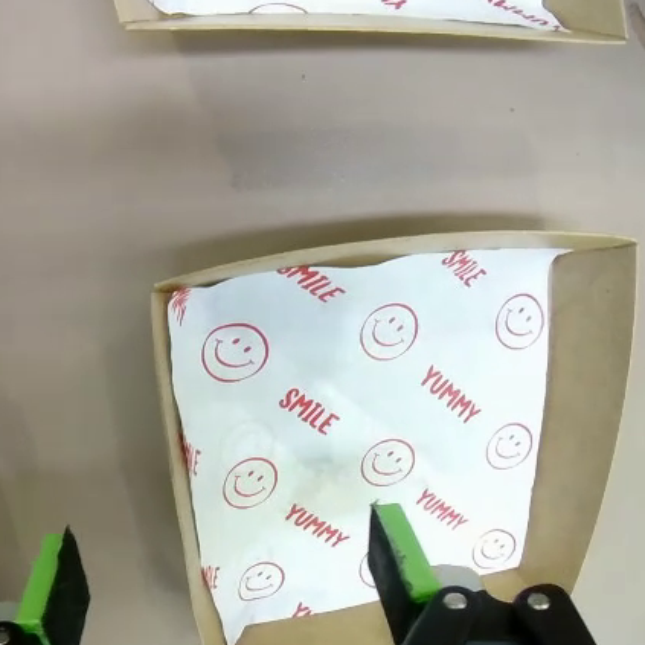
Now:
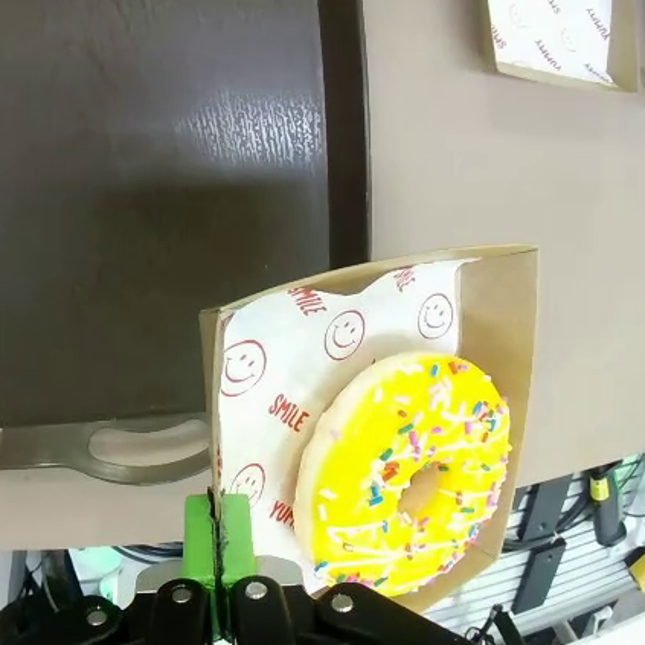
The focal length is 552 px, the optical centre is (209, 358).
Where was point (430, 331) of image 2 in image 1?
moved
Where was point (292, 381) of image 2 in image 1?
moved
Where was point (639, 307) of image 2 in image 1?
[632, 510]
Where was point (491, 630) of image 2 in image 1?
out of view
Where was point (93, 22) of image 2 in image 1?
out of view
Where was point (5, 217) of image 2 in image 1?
out of view
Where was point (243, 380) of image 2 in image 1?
moved
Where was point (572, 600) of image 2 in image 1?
out of view
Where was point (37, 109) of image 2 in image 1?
out of view
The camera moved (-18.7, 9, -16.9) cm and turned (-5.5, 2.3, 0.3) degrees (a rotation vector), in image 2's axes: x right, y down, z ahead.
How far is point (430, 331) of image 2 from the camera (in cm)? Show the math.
Match in image 1: it moved, so can't triangulate
Depth ≈ 17.3 cm
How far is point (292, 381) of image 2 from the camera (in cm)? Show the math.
Match in image 1: it moved, so can't triangulate
Depth ≈ 15.1 cm
